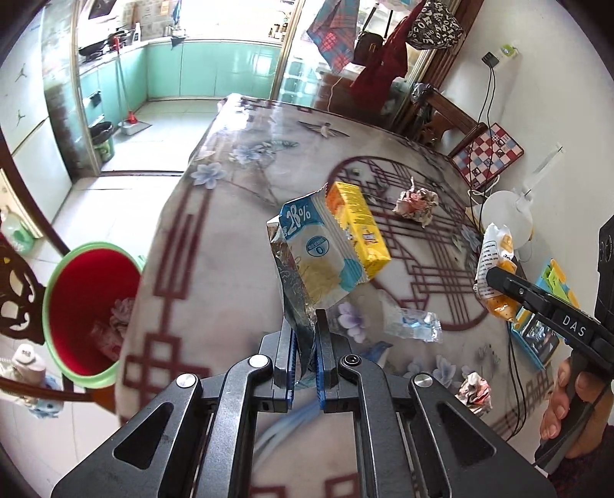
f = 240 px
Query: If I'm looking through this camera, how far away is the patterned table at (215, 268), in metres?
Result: 0.265 m
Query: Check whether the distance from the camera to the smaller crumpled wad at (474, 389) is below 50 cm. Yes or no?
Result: yes
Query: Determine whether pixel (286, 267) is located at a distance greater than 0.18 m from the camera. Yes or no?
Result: no
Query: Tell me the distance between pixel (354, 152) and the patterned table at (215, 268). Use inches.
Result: 16.4 in
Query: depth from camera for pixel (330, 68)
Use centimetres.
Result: 85.4 cm
